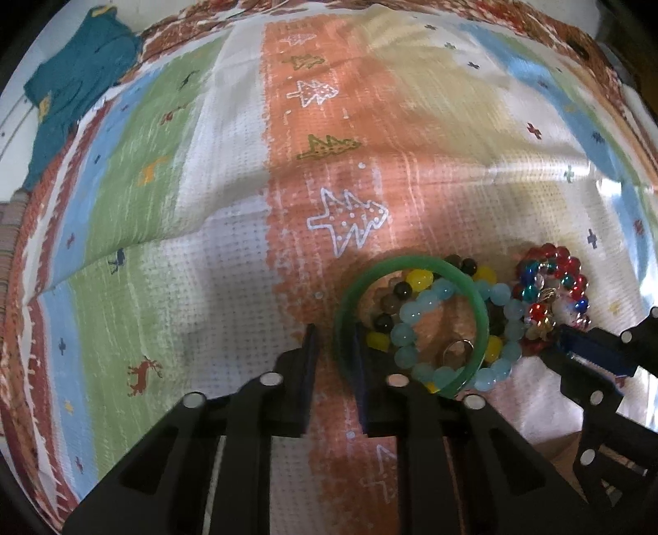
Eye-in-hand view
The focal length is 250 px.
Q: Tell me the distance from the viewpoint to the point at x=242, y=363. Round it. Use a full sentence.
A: Measured from the camera, the point at x=242, y=363 is 0.11 m away.
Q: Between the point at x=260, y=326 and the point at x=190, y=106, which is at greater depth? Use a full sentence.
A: Seen from the camera, of the point at x=260, y=326 and the point at x=190, y=106 the further one is the point at x=190, y=106.
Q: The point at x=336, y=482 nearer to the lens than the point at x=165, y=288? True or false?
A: true
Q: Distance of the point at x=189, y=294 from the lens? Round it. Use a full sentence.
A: The depth of the point at x=189, y=294 is 0.12 m.
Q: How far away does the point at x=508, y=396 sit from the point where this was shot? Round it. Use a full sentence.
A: Seen from the camera, the point at x=508, y=396 lies at a depth of 0.10 m.
